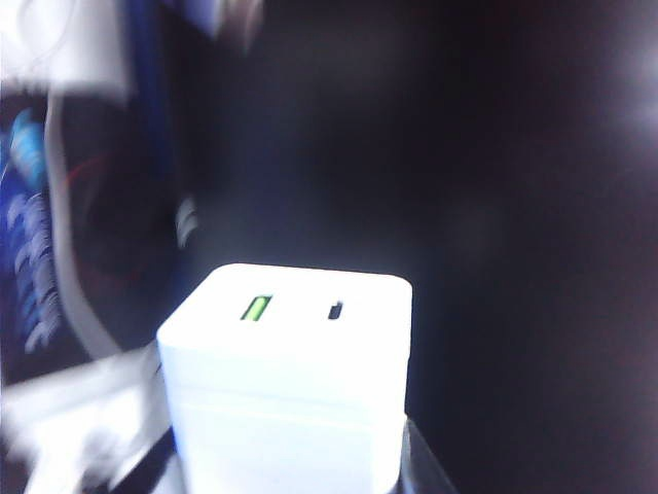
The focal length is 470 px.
Q1. What depth would a depth sensor at the camera report for point <295, 366>?
A) 6.4 in
B) 1.4 in
C) 3.0 in
A1. C

Q2. Compute the depth of point <346, 262> in camera coordinates.
A) 13.3 in
B) 7.4 in
A2. A

Q3. As seen in the photo, which lies farther from the camera: point <359, 359> or point <453, 330>?
A) point <453, 330>
B) point <359, 359>
A3. A

Q4. Can you tell how far point <406, 196> is from the camera?
A) 12.4 in
B) 27.0 in
C) 5.7 in
A4. A

Q5. Camera-to-point <464, 285> range?
A) 12.4 in
B) 6.6 in
A5. A

Q6. For this image, determine the depth of point <494, 162>.
A) 5.5 in
B) 11.6 in
A6. B

